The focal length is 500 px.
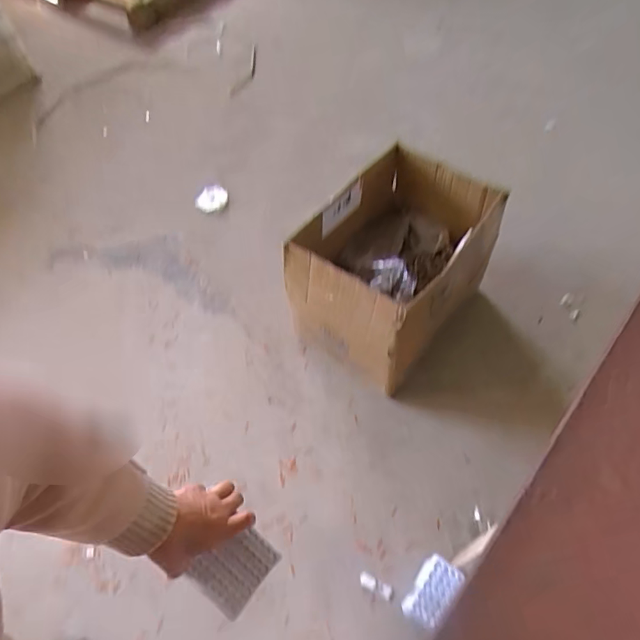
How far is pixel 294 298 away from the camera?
1.05 m

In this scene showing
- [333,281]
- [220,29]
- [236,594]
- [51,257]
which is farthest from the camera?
[220,29]

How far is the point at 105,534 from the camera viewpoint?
47.1cm

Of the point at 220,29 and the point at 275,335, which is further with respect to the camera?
the point at 220,29

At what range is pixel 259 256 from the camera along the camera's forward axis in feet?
4.71

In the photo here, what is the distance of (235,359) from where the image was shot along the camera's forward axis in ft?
3.82

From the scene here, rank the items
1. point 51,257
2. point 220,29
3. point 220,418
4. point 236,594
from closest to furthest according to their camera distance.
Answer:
point 236,594
point 220,418
point 51,257
point 220,29

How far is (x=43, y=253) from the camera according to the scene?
144.0 centimetres

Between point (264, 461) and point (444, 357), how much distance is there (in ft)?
1.53

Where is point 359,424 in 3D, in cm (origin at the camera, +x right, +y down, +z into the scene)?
(8.3, 21.6, 103.6)

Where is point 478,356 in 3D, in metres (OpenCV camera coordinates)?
(0.361, 0.083, 1.136)

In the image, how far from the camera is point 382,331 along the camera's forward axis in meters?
0.96

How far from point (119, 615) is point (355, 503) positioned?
18.32 inches

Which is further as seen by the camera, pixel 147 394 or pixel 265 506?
pixel 147 394

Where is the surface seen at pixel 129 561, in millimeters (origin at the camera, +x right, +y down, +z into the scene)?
(-357, 451, 936)

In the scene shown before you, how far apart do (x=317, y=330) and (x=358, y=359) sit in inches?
4.23

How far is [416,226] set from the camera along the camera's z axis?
1117 mm

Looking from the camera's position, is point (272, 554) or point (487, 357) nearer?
point (272, 554)

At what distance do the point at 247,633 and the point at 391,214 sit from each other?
33.75 inches

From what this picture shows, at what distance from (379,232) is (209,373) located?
1.658 feet

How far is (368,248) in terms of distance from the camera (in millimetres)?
1130

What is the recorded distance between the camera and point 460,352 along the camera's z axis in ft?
3.74

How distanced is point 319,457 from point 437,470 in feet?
0.78
